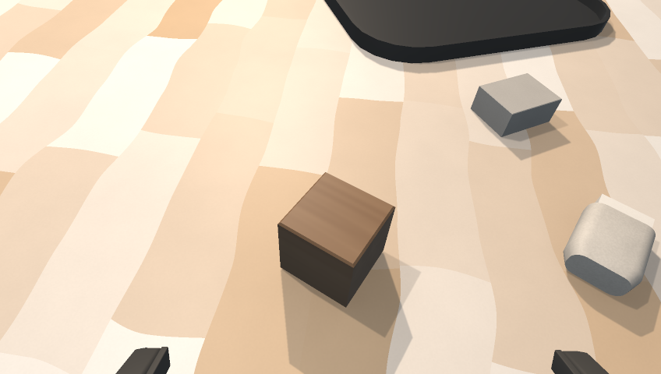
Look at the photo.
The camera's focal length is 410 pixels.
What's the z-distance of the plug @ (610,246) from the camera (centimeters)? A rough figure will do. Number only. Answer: 16
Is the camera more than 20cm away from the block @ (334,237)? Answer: No
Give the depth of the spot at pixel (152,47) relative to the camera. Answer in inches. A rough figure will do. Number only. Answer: 10
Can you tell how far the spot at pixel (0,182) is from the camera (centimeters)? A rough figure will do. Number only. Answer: 19
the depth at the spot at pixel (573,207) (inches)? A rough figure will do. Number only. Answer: 8
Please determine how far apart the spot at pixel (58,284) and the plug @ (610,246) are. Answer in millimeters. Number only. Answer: 214
